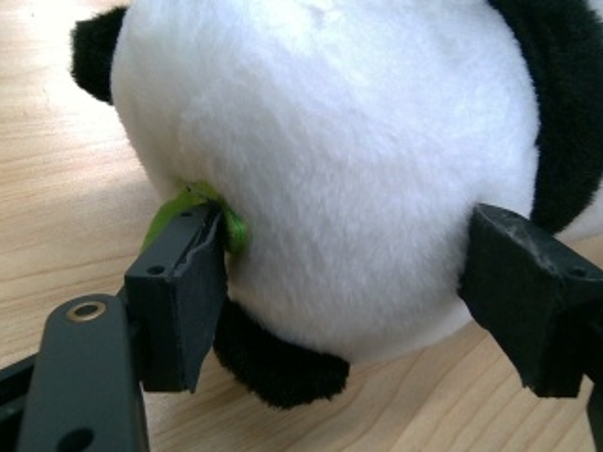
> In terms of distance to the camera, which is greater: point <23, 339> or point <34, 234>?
Between point <23, 339> and point <34, 234>, the one lying at greater depth is point <34, 234>.
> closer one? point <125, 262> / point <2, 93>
Out of point <125, 262> and point <2, 93>, closest to the camera is point <125, 262>.
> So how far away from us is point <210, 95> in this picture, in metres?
In camera coordinates, point <210, 95> has a depth of 0.095m.
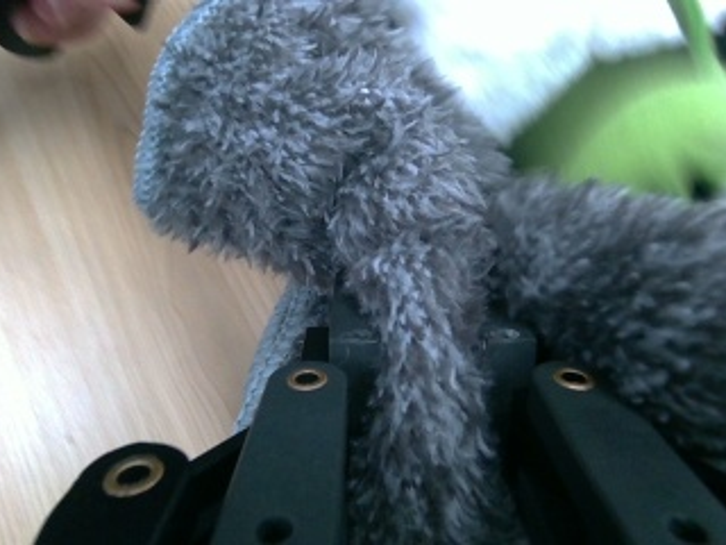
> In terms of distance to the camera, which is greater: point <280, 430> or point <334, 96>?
Between point <280, 430> and point <334, 96>, the one lying at greater depth is point <334, 96>.
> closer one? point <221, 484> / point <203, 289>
Out of point <221, 484> and point <203, 289>, closest to the camera is point <221, 484>.
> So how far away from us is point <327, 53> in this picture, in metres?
In camera coordinates, point <327, 53> has a depth of 0.093m.
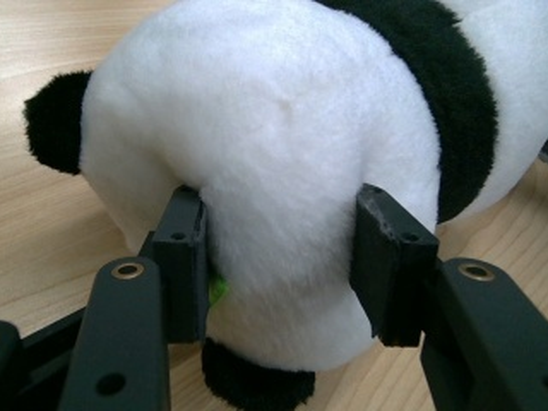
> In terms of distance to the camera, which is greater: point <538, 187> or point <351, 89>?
Between point <538, 187> and point <351, 89>, the one lying at greater depth is point <538, 187>.
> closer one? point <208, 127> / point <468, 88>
Out of point <208, 127> and point <468, 88>, closest to the camera is point <208, 127>.
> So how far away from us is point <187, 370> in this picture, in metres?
In camera coordinates, point <187, 370> has a depth of 0.145m.
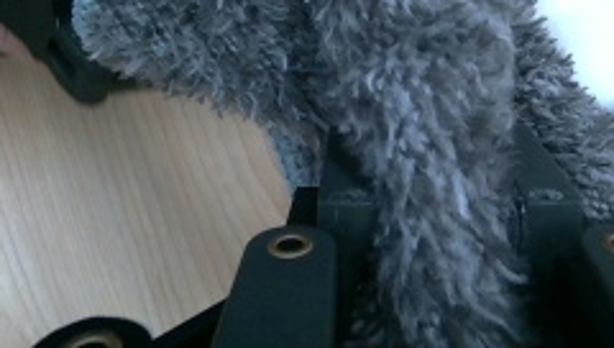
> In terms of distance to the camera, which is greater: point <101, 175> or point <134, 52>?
Between point <101, 175> and point <134, 52>, the one lying at greater depth is point <101, 175>.
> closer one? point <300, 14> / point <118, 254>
Out of point <300, 14> and point <118, 254>, closest to the camera is point <300, 14>.
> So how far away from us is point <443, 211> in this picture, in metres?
In camera coordinates, point <443, 211> has a depth of 0.077m.
